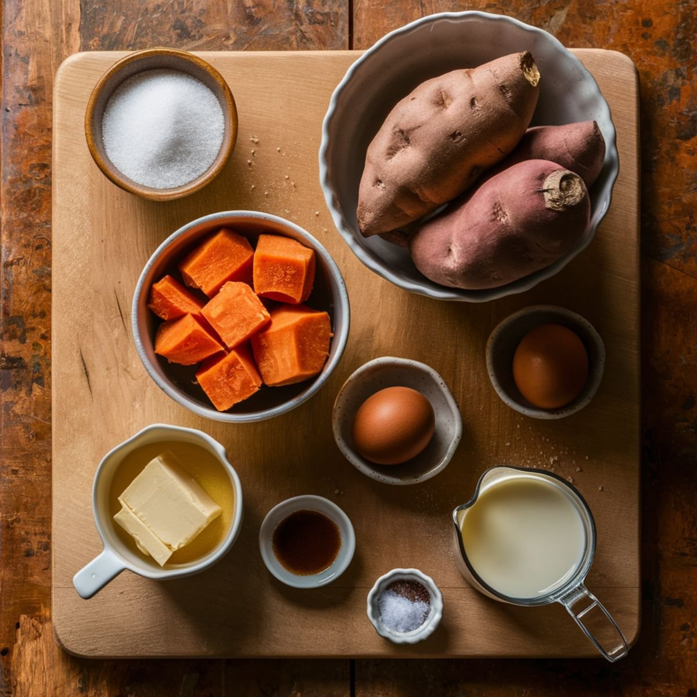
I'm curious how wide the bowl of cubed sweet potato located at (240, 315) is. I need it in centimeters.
Something like 14.3 centimeters.
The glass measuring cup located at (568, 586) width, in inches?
roughly 3.2 inches
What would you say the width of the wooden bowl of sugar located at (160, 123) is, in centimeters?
10.4 centimeters wide.
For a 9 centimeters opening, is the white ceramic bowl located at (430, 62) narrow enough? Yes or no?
no
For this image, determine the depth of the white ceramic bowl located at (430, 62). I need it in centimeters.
Roughly 74.3 centimeters from the viewpoint.
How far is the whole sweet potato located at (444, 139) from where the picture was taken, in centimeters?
68.4 centimeters.
